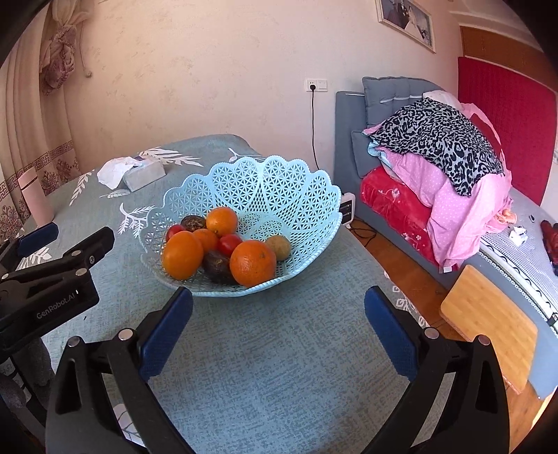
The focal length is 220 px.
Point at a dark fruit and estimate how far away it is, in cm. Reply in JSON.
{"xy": [190, 222], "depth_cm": 23.8}
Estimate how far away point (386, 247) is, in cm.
125.4
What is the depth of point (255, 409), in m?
0.106
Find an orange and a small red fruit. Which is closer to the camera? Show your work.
Orange: pixel (253, 264), depth: about 16.2 cm
Small red fruit: pixel (227, 243), depth: about 21.3 cm
Compare the depths: 16.2 < 21.3
Closer: orange
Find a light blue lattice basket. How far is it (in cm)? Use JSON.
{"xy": [276, 196], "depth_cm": 28.5}
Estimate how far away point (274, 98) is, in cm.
114.7
